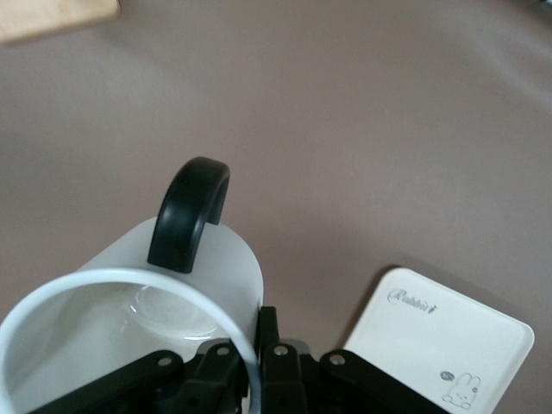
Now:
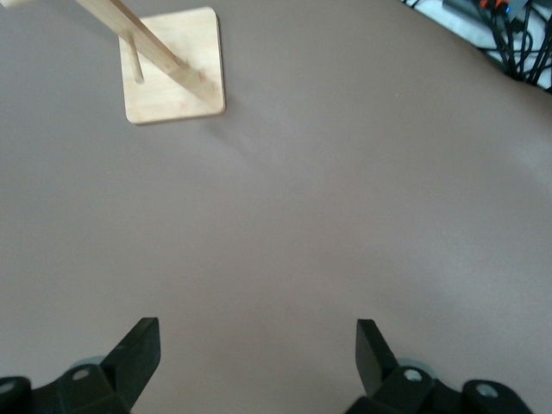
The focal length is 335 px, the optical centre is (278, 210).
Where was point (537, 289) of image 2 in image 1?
[473, 152]
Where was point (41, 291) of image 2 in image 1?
out of view
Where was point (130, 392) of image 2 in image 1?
on the gripper
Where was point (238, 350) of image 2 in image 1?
hidden
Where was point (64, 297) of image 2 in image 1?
out of view
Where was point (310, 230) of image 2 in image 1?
[253, 138]
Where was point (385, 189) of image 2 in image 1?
[322, 78]
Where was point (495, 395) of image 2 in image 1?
on the gripper
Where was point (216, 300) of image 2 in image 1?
hidden
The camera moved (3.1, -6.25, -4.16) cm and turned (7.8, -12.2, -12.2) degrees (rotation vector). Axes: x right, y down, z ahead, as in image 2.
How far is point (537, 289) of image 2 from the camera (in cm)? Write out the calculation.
Match in image 1: (473, 152)
Lens distortion: small
Without the rotation = (473, 152) rotated by (-7.8, 12.2, 12.2) degrees = (586, 250)
Shift in x = 586 − 537 = 49 px
Pixels from centre = 586 − 278 = 308 px
Depth = (focal length × move right − pixels from centre × move ahead) / shift = (335 × 3.1 − 308 × (-4.16)) / 49 = (1038.5 − (-1281.28)) / 49 = 2319.78 / 49 = 47.3 cm
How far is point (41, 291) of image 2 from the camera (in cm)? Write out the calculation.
Match in image 1: out of view, so can't triangulate
Depth ≈ 57.1 cm
